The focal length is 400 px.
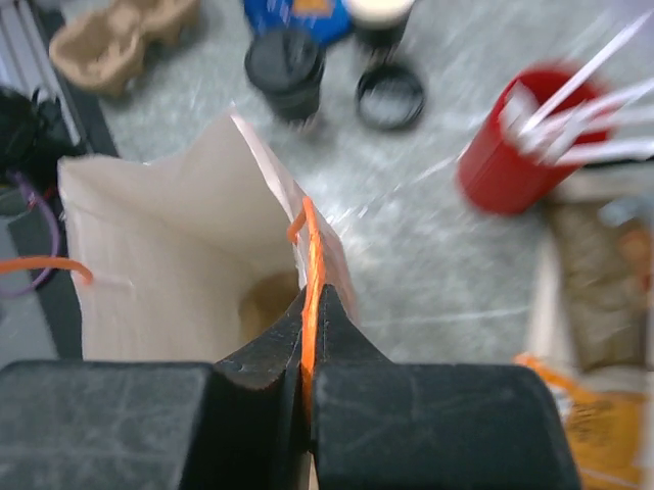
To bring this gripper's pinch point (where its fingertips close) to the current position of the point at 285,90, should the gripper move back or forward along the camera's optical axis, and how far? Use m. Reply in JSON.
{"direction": "forward", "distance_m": 0.281}

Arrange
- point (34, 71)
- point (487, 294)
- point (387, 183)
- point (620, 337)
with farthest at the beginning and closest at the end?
point (34, 71) → point (387, 183) → point (487, 294) → point (620, 337)

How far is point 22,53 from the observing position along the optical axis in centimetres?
59.2

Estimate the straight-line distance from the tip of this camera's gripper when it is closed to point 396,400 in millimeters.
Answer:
118

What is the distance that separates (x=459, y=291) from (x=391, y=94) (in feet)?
0.90

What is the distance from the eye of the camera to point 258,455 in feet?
0.17

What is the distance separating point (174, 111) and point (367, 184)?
0.952 feet

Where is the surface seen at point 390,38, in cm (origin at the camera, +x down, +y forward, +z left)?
(-25.8, 50.4, -7.1)

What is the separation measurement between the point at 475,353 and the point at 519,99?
286mm

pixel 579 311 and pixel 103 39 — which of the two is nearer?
pixel 579 311

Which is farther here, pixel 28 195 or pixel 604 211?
pixel 28 195

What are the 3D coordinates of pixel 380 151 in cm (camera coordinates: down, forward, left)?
(-12.0, 53.0, -6.1)

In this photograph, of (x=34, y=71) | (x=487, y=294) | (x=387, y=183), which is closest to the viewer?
(x=487, y=294)

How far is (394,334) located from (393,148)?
23.9cm

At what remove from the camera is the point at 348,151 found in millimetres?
532

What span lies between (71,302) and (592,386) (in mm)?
607

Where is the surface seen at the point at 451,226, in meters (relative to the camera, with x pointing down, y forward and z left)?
(-0.021, 0.502, -0.145)

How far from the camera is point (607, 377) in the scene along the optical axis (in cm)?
41.3

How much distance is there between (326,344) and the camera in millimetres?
88

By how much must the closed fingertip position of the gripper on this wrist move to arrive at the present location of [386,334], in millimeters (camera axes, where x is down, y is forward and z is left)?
(89, 324, -67)

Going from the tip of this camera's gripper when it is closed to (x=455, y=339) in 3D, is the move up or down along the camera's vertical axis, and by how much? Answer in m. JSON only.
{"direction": "down", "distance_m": 0.095}

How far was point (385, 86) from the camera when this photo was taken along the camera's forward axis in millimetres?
541

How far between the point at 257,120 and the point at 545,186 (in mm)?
367

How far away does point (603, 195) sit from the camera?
0.46 meters

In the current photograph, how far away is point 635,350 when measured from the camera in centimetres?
40.1

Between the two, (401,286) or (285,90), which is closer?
(285,90)

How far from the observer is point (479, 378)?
0.03m
